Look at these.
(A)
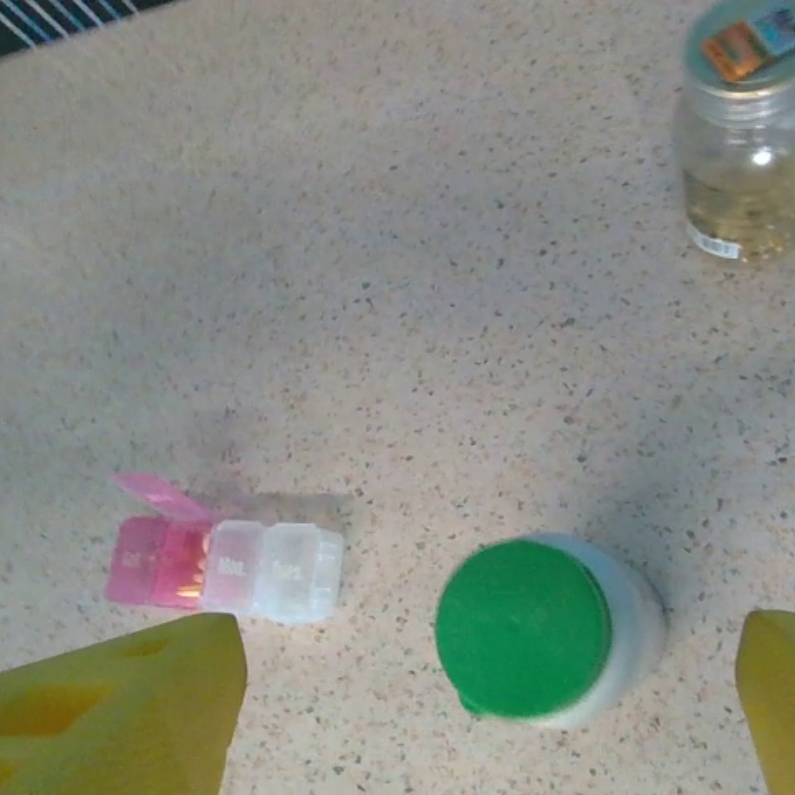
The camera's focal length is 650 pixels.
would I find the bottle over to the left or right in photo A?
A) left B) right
B)
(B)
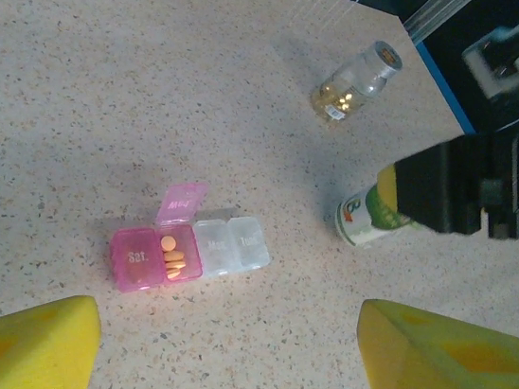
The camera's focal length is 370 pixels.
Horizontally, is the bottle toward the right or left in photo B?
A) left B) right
B)
